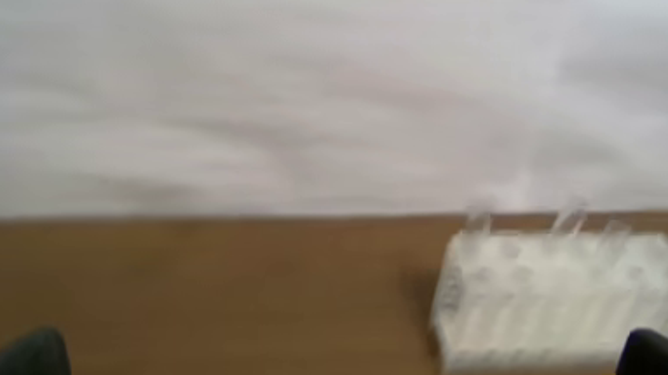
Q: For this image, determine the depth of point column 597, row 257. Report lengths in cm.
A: 42.1 cm.
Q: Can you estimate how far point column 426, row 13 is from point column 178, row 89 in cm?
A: 22.1 cm.
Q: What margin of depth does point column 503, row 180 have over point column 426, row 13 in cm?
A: 11.0 cm.
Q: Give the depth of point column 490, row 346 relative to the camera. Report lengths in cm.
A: 44.0 cm.
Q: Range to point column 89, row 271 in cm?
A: 50.0 cm.
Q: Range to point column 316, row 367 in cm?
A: 43.6 cm.
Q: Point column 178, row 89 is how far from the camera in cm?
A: 48.3 cm.
